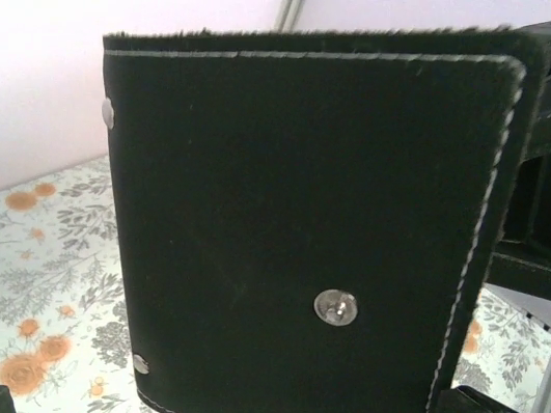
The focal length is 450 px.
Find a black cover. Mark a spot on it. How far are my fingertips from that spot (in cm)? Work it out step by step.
Where the fingertips would meet: pixel (226, 410), depth: about 9.5 cm
Black cover: pixel (314, 150), depth: about 8.5 cm
Ahead = object depth - fingertip depth = 8.5 - 9.5 = -1.0 cm
Right of the fingertips: about 1.7 cm
Down from the fingertips: about -5.3 cm
Total distance = sqrt(ahead^2 + right^2 + down^2) = sqrt((-1.0)^2 + 1.7^2 + (-5.3)^2) = 5.7 cm
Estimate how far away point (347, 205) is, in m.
0.087
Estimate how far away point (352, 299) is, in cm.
9.4
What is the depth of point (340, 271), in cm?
9.3
